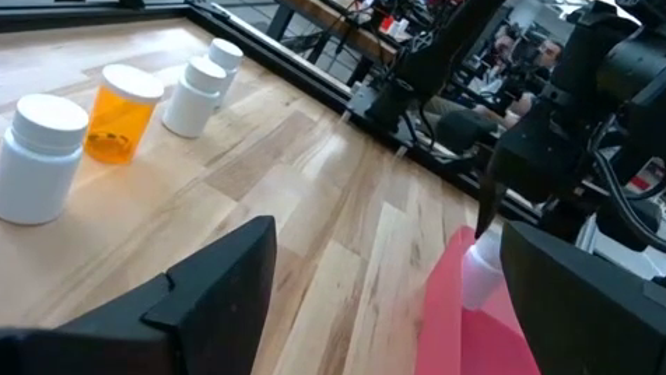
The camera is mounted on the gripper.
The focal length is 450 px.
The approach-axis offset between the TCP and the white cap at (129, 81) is 24 centimeters.
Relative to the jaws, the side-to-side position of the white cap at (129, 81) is 18 centimeters to the left.
